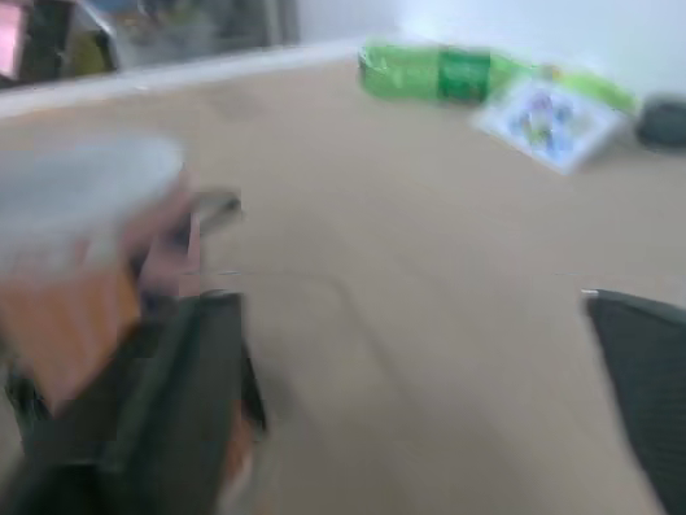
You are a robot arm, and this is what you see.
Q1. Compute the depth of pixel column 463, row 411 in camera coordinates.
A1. Pixel column 463, row 411 sits about 26.2 cm away.

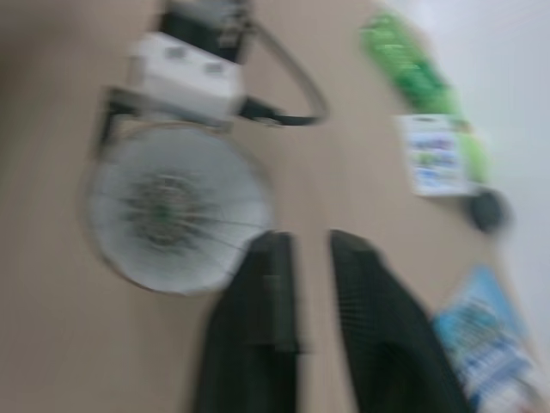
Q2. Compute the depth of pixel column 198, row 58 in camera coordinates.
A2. Pixel column 198, row 58 sits about 16.5 cm away.

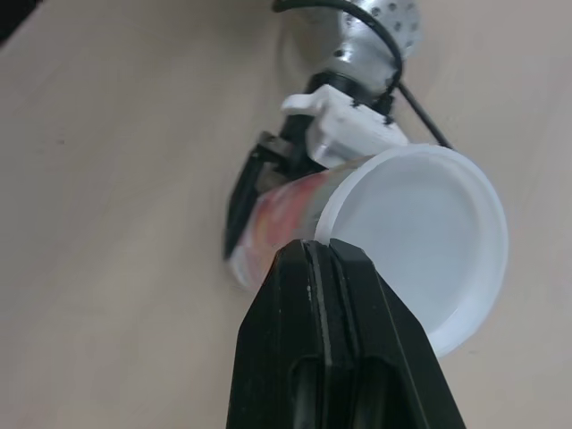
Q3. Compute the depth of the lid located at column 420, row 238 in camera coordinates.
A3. The lid located at column 420, row 238 sits about 12.1 cm away.

